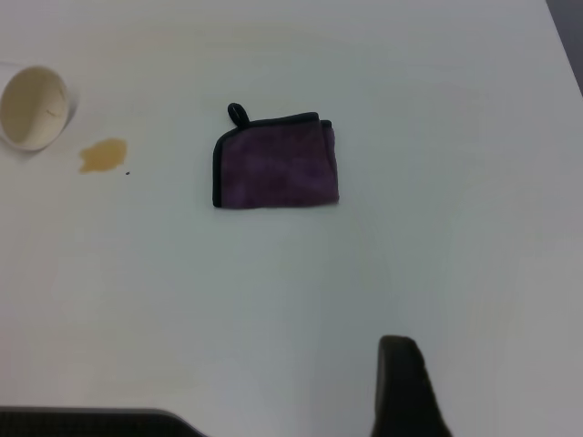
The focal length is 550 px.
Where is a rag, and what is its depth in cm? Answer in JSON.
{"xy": [275, 161], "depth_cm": 57.6}
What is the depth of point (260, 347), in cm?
48.1
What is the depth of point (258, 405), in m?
0.454
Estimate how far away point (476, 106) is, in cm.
63.3
